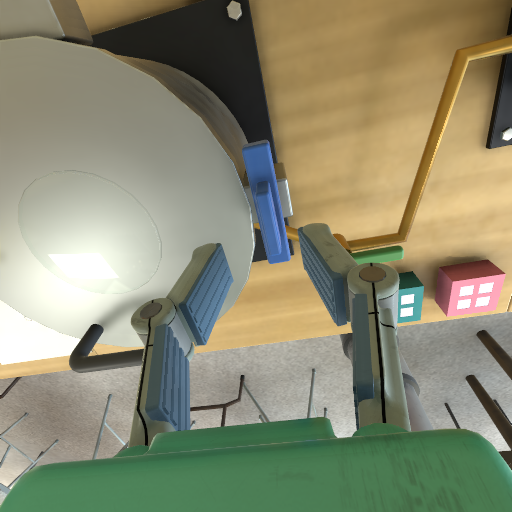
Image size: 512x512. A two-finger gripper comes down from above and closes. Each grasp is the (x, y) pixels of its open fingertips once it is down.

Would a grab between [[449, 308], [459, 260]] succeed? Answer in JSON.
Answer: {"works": true}

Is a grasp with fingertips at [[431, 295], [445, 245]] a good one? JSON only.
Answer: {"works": false, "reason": "finger_hits_object"}

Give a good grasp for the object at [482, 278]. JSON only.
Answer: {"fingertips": [[437, 308], [451, 264]]}

